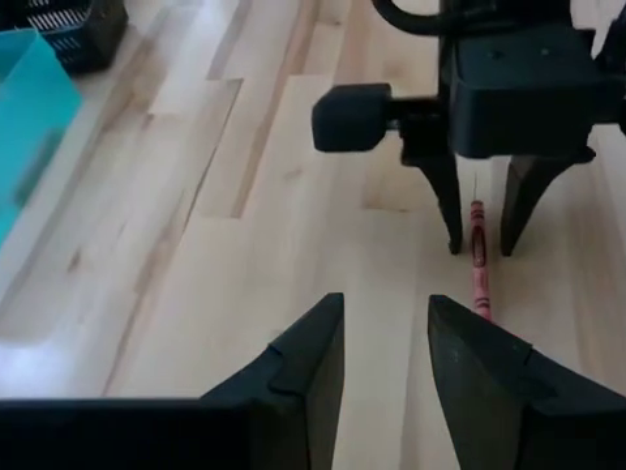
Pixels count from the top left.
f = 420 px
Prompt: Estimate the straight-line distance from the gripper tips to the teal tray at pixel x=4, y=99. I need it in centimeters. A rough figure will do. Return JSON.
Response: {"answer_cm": 39}

